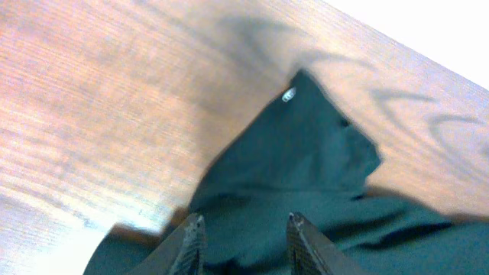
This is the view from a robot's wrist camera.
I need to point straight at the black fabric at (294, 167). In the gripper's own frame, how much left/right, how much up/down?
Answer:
right 5.2 cm and down 7.5 cm
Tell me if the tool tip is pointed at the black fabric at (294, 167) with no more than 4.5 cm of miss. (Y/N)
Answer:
N
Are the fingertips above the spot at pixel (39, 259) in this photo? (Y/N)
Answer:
Y
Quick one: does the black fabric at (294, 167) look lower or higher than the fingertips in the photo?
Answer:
higher
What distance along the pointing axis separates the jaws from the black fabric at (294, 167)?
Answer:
15.7 cm
